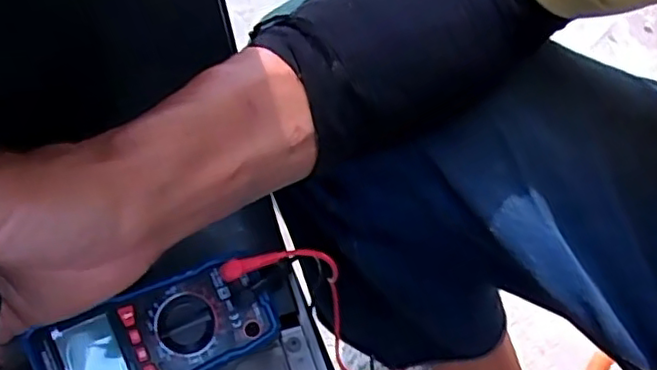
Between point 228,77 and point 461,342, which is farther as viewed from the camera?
point 461,342

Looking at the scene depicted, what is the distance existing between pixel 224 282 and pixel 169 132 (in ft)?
0.51

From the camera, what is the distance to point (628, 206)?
15.65 inches

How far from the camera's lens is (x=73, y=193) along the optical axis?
216 millimetres

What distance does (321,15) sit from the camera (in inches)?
11.90

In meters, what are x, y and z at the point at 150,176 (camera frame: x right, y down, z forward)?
(-0.069, -0.003, 0.244)

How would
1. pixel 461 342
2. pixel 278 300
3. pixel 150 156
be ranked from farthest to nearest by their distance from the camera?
pixel 461 342
pixel 278 300
pixel 150 156

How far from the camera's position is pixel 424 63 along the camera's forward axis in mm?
315

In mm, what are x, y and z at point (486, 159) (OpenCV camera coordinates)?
(94, -15, 387)

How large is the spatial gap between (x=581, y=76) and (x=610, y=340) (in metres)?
0.17

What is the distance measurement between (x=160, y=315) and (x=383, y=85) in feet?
0.61

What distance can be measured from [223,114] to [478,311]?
13.50 inches

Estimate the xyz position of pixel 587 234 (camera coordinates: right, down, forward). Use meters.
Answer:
(0.158, 0.030, 0.399)

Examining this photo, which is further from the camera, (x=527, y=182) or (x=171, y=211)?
(x=527, y=182)

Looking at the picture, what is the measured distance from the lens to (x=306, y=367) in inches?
16.19

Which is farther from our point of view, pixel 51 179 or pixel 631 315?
pixel 631 315

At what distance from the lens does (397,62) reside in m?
0.31

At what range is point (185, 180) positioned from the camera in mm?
256

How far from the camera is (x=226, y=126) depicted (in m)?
0.27

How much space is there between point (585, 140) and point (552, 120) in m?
0.03

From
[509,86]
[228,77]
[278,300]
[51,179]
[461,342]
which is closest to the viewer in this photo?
[51,179]

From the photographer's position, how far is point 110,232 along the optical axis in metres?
0.23

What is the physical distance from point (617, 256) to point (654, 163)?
0.203 ft
